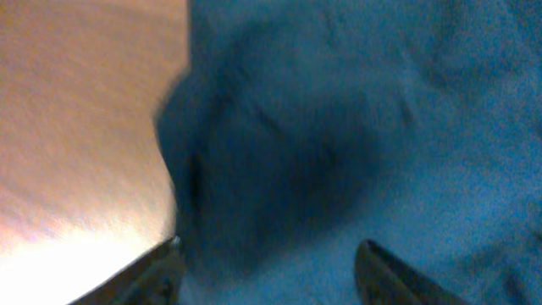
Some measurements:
**how far is the fabric at pixel x=349, y=119 in front of gripper along the direction its pointing
(Unit: inches)**
6.2 inches.

**Please check if the fingers are aligned to the fabric at pixel x=349, y=119 within 1 inch. Write 1 for yes and 0 for no.**
0

